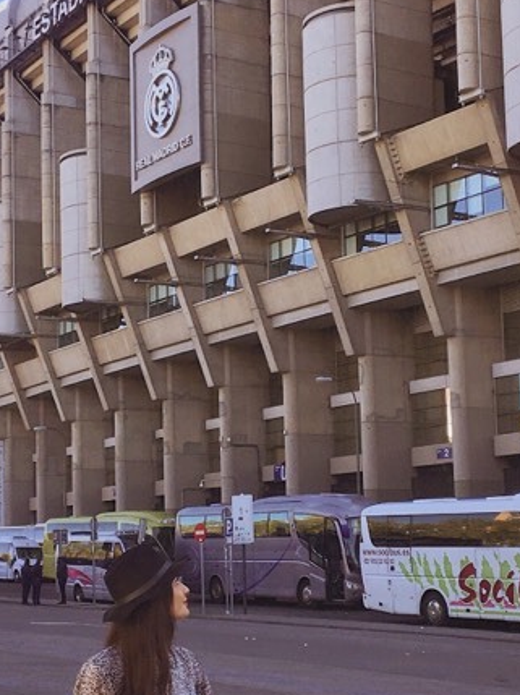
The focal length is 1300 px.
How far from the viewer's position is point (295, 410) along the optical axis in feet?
171

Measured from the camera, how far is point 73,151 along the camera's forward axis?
63.1 m

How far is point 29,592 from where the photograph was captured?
45268 mm

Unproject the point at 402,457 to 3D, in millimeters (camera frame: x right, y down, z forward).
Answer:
(5279, 4088, 48044)

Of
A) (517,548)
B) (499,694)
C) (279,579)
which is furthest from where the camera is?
(279,579)

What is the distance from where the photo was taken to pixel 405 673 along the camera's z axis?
1958cm

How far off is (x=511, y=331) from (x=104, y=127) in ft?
76.9

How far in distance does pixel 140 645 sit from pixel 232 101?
4980cm

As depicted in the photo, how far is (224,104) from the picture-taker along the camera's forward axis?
5223cm

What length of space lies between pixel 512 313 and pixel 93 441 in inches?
1166

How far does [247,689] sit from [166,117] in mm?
39824

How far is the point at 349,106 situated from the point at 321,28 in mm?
3058

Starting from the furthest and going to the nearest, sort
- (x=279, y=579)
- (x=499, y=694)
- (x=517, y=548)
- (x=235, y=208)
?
(x=235, y=208), (x=279, y=579), (x=517, y=548), (x=499, y=694)

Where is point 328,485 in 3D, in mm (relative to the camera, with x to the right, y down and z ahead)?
(2731, 5540, 52004)

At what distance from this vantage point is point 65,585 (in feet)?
159

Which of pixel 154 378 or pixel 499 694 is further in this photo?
pixel 154 378

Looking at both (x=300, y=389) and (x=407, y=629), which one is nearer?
(x=407, y=629)

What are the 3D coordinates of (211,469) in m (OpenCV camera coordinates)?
(-2.29, 5.71, 60.66)

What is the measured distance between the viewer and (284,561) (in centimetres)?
4178

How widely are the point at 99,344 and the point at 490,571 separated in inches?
1436

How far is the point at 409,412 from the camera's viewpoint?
1941 inches

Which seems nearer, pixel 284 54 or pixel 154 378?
pixel 284 54

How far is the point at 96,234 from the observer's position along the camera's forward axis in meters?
59.8
